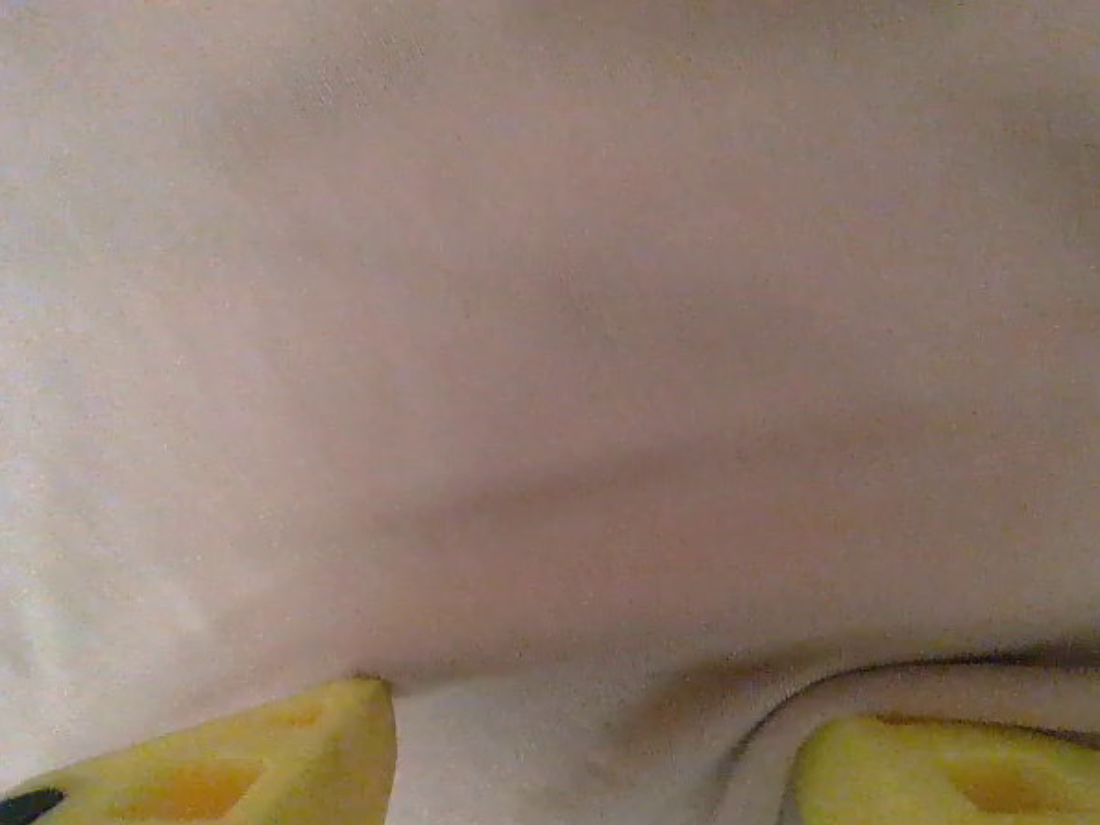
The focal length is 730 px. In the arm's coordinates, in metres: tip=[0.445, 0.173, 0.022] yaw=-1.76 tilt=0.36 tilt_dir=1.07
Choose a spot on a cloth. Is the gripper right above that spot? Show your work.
Cloth: pixel (647, 370)
Going straight down, the gripper lands at: (606, 694)
Error right in the image ≈ 0.005 m
Error up in the image ≈ 0.045 m
Image right, in the arm's axes = (cos(yaw), sin(yaw)) = (cos(-1.76), sin(-1.76)) = (-0.188, -0.982)
Image up, in the arm's axes = (-sin(yaw), cos(yaw)) = (0.982, -0.188)
Move = error right * image right + error up * image up = 0.005 * (-0.188, -0.982) + 0.045 * (0.982, -0.188) = (0.043, -0.013) m
New position = tip + move = (0.445, 0.173) + (0.043, -0.013) = (0.488, 0.160) m
Distance to move = sqrt(0.043^2 + (-0.013)^2) = 0.045 m
Lined up (within 0.02 m)? 0.045 >= 0.02, so no
